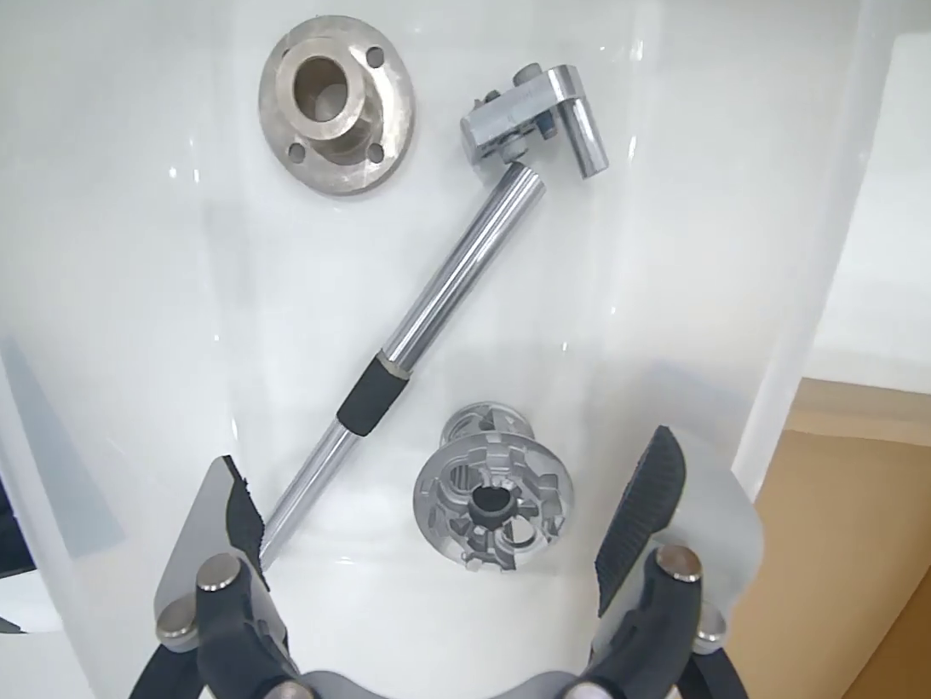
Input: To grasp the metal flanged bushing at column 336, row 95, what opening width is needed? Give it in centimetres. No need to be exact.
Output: It's about 6 centimetres across.
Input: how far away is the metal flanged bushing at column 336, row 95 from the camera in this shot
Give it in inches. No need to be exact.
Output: The metal flanged bushing at column 336, row 95 sits about 6 inches away.
